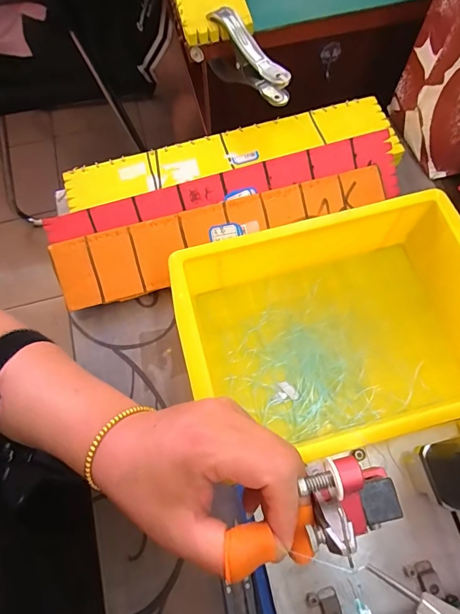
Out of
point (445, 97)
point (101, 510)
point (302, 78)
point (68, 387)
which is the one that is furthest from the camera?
point (302, 78)

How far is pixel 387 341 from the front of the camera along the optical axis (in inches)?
14.11

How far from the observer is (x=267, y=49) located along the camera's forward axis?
0.443 meters

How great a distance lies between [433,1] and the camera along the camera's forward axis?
360 mm

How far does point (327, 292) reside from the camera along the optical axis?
380mm

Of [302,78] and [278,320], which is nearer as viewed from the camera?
[278,320]

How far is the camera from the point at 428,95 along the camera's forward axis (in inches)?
15.26

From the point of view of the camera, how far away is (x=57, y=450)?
247 mm

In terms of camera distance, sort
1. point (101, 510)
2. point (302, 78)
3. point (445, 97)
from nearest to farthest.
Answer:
point (101, 510) < point (445, 97) < point (302, 78)

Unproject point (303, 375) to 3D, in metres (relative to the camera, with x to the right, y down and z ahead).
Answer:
(0.065, 0.061, 0.345)

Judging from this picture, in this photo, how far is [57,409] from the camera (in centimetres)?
25.3

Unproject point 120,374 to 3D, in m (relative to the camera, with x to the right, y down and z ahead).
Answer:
(-0.101, 0.062, 0.359)

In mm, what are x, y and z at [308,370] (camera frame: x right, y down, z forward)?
(70, 57, 346)

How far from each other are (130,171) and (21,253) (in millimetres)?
1124

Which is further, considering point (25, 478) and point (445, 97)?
point (445, 97)

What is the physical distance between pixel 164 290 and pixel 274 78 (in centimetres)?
23.1

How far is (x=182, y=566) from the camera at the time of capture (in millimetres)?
303

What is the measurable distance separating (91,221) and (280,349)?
22.0cm

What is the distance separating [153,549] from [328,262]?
29.3cm

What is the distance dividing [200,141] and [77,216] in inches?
6.22

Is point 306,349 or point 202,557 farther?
point 306,349

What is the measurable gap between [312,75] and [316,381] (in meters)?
0.402

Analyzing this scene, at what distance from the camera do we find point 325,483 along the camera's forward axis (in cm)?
19.3
